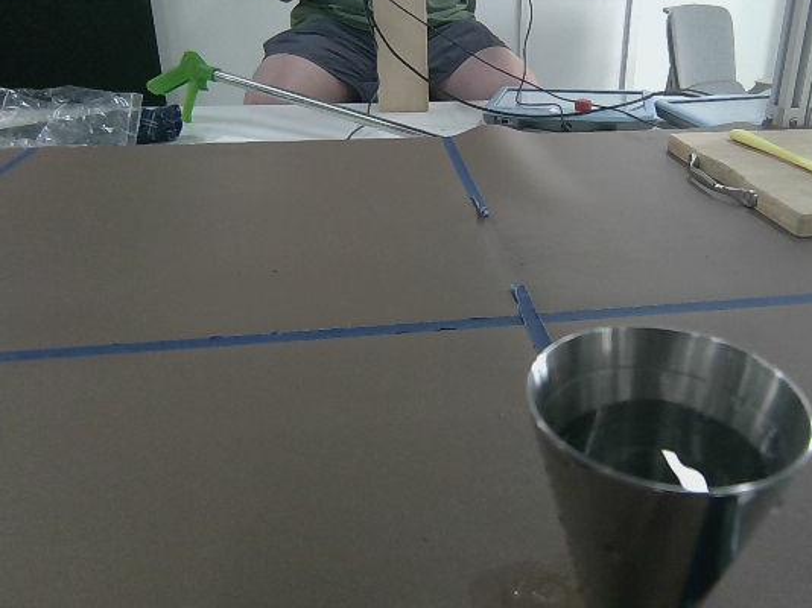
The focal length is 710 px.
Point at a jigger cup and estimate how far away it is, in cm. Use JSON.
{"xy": [674, 437], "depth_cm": 13.7}
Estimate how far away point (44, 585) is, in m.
0.22
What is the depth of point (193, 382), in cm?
32.6
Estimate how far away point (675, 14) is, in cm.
213.7
